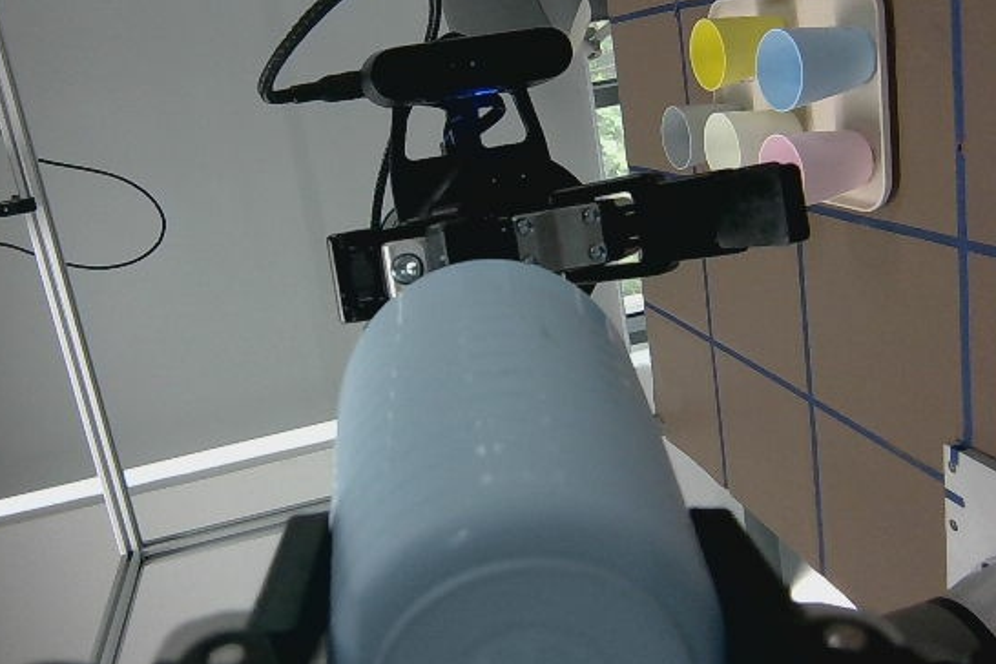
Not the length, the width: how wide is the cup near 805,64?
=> 6.4 centimeters.
